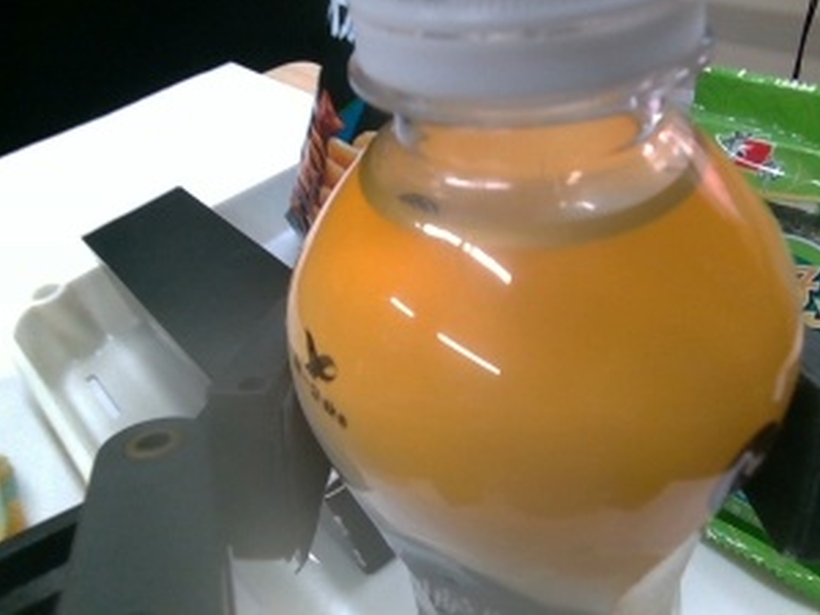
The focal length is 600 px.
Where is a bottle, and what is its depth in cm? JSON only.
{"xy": [545, 323], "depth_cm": 5.5}
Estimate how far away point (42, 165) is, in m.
0.449
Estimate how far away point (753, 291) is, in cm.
6.3
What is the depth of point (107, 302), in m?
0.282
